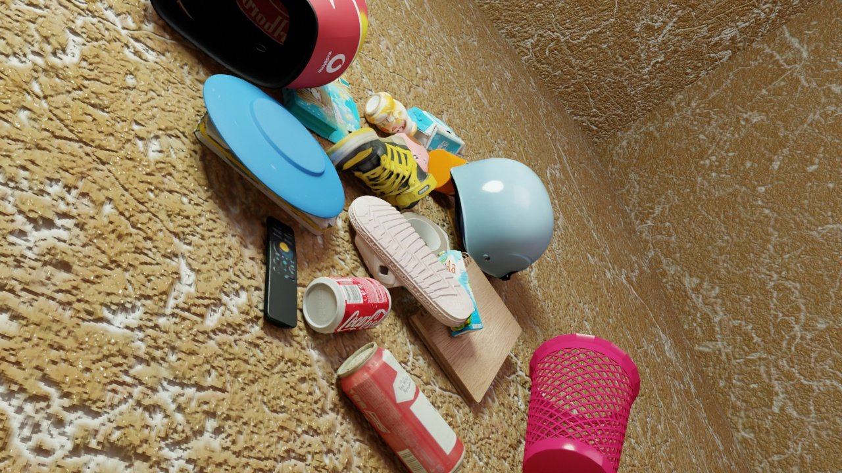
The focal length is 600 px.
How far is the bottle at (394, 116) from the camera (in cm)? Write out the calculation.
Opposite edges: (367, 100), (414, 134)
Physical span across the line of sight ≈ 10.9 cm
Apparent span = √((414 - 367)² + (134 - 100)²) = 58 px
Depth = focal length · physical span / apparent span = 600 · 10.9 / 58 = 112.8 cm
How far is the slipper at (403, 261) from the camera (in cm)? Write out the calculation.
Opposite edges: (354, 199), (460, 325)
Physical span across the line of sight ≈ 23.5 cm
Apparent span = √((460 - 354)² + (325 - 199)²) = 165 px
Depth = focal length · physical span / apparent span = 600 · 23.5 / 165 = 85.5 cm
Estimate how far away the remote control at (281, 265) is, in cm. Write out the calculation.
Opposite edges: (281, 221), (278, 326)
Physical span across the line of sight ≈ 12.0 cm
Apparent span = √((281 - 278)² + (326 - 221)²) = 105 px
Depth = focal length · physical span / apparent span = 600 · 12.0 / 105 = 68.6 cm
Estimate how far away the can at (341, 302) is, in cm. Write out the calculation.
Opposite edges: (302, 305), (391, 305)
Physical span across the line of sight ≈ 10.5 cm
Apparent span = 391 - 302 = 89 px
Depth = focal length · physical span / apparent span = 600 · 10.5 / 89 = 70.8 cm
